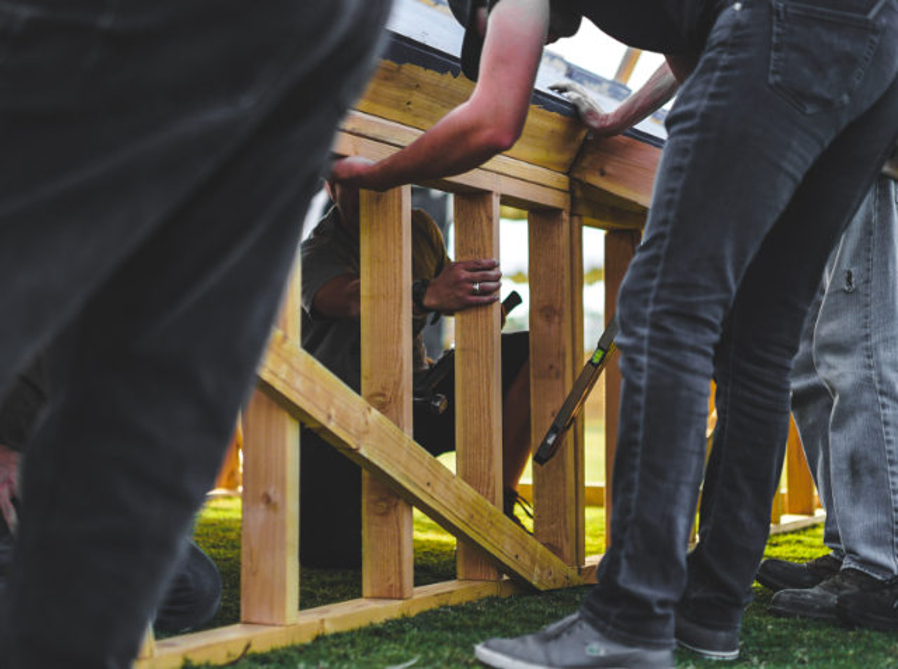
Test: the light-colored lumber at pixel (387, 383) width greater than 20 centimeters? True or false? False.
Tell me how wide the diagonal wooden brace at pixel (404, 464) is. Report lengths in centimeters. 9.5 centimeters.
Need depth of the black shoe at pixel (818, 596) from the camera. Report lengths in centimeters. 273.3 centimeters.
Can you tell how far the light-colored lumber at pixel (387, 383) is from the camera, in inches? 105.4 inches.
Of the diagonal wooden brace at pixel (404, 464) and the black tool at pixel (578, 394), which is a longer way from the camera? The black tool.
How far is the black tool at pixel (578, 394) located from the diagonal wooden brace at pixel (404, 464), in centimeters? 56.4 centimeters.
